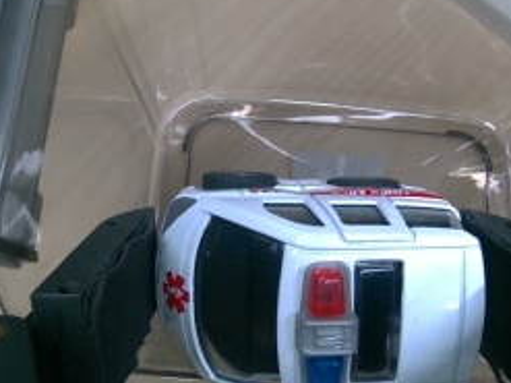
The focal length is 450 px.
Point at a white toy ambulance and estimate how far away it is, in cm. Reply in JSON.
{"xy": [327, 301], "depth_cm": 7.4}
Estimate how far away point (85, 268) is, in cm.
7.6
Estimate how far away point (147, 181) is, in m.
0.237
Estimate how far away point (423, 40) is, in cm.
27.6
